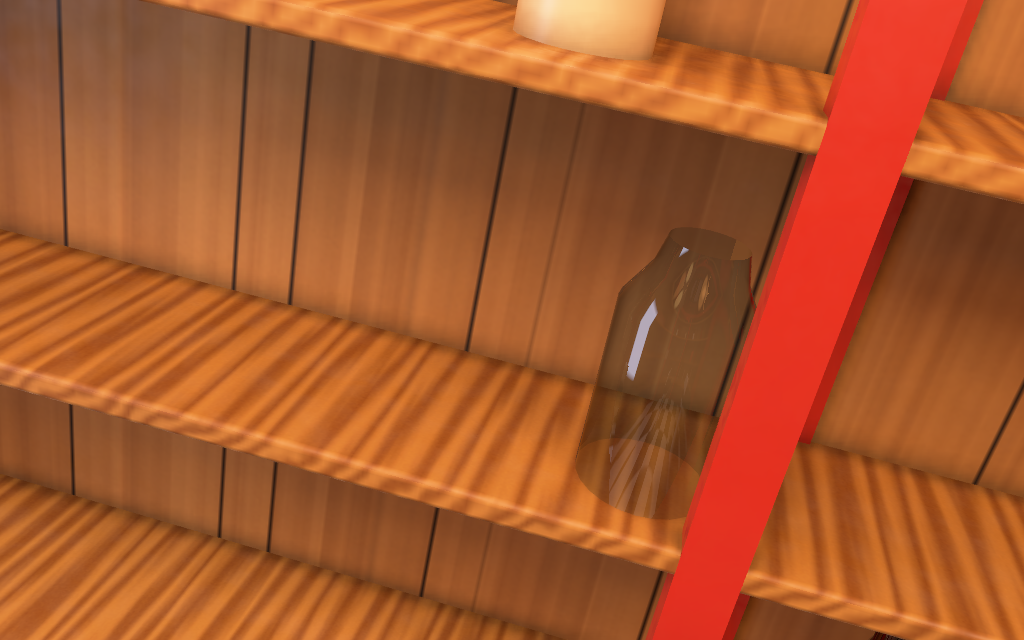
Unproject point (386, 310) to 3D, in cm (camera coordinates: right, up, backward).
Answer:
(-20.1, 1.5, -143.7)

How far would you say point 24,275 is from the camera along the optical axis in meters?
1.392

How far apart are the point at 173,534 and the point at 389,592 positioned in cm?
42.2

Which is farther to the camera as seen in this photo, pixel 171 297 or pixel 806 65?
pixel 171 297

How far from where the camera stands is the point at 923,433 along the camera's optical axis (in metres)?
1.340

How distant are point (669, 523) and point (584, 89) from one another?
0.554m

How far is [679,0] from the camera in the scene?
1172mm

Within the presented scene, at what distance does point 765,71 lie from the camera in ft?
3.548

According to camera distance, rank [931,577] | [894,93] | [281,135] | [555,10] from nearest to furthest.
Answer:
[894,93], [555,10], [931,577], [281,135]

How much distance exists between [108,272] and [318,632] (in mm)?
696

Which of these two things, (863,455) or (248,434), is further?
(863,455)

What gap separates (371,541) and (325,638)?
183 millimetres

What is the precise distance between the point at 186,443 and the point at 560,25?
1078mm

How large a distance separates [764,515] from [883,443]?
425mm

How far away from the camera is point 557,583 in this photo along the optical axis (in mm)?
1585

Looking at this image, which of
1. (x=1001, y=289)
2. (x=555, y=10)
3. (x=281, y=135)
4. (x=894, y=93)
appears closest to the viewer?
(x=894, y=93)

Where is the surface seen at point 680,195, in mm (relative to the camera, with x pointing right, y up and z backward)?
(238, 176, -1272)

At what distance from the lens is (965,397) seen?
1306 mm

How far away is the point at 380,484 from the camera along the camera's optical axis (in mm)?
1125

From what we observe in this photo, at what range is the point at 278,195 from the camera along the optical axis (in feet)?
4.577

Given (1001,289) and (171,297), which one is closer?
(1001,289)

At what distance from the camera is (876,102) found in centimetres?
83.8

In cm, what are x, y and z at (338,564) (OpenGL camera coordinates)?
(-32.2, -45.3, -166.7)
